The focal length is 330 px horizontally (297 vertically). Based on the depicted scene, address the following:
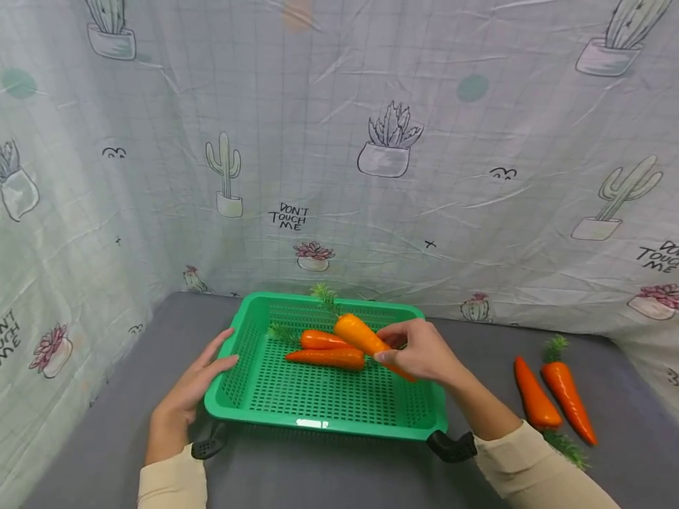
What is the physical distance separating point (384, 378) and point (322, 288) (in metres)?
0.245

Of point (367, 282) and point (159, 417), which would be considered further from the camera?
point (367, 282)

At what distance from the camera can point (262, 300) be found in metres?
0.640

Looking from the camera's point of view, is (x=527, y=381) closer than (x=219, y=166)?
No

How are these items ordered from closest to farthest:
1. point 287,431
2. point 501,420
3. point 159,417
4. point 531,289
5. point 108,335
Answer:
point 501,420, point 159,417, point 287,431, point 108,335, point 531,289

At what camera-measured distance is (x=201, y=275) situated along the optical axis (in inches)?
28.25

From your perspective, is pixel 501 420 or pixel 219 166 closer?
pixel 501 420

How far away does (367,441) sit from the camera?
0.529 meters

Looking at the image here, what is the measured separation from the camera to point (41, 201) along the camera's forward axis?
436 millimetres

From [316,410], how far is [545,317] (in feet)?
1.694

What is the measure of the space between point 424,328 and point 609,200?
37.5 centimetres

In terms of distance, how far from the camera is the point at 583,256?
625 millimetres

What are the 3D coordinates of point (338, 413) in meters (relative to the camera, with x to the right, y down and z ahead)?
(-0.003, 0.301, 0.567)

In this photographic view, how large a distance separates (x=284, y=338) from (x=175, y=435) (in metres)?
0.269

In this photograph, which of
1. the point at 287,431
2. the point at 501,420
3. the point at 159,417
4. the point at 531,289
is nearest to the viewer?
the point at 501,420

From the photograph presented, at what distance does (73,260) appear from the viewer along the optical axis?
491 millimetres

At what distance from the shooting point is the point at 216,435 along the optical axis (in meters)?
0.440

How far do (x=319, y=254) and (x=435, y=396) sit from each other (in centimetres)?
33.7

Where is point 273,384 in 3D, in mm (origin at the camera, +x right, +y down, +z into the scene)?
(-120, 262, 595)

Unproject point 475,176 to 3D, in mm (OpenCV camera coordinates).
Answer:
(210, -134, 533)

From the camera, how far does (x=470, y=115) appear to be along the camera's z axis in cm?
47.6

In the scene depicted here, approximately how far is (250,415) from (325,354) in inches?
7.61

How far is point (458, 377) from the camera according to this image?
1.384 ft
